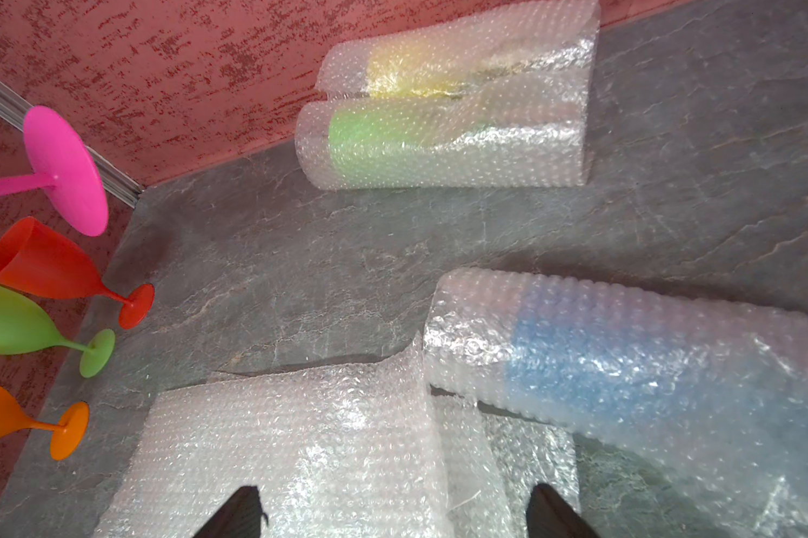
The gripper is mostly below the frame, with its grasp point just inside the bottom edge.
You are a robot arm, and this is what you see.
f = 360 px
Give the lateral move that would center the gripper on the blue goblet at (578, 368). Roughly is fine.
right 4 inches
